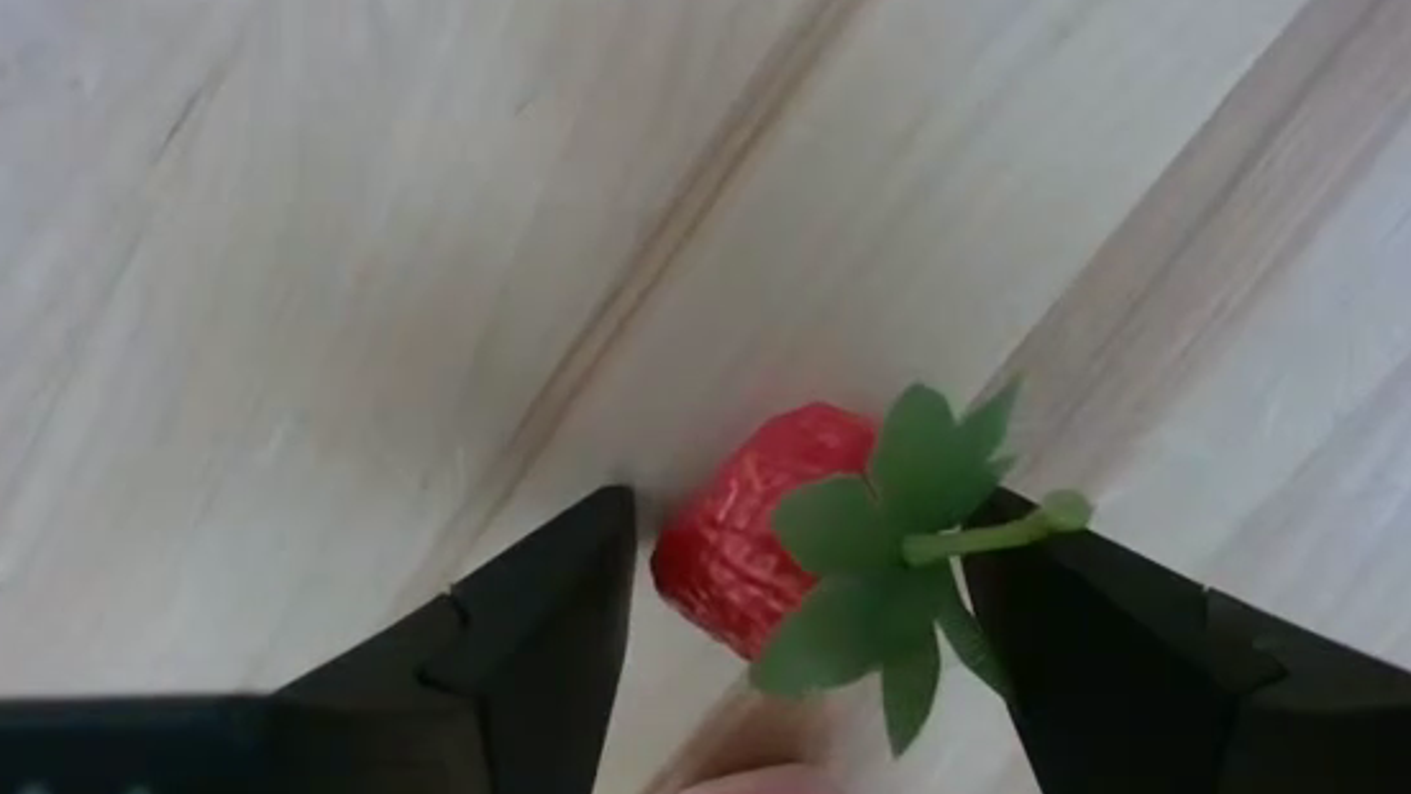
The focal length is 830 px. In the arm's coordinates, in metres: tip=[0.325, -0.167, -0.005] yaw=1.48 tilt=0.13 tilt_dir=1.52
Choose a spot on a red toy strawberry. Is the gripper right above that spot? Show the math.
Red toy strawberry: pixel (759, 528)
Where the gripper would land: (802, 528)
Gap right in the picture ≈ -0.008 m
Gap up in the picture ≈ 0.005 m
Picture right, in the arm's axes = (cos(yaw), sin(yaw)) = (cos(1.48), sin(1.48)) = (0.091, 0.996)
Picture up, in the arm's axes = (-sin(yaw), cos(yaw)) = (-0.996, 0.091)
Move = gap right × picture right + gap up × picture up = -0.008 × (0.091, 0.996) + 0.005 × (-0.996, 0.091) = (-0.006, -0.008) m
Goal = tip + move = (0.325, -0.167) + (-0.006, -0.008) = (0.319, -0.175) m
Distance to move = √((-0.006)² + (-0.008)²) = 0.010 m
Lined up (within 0.02 m)? 0.010 < 0.02, so yes
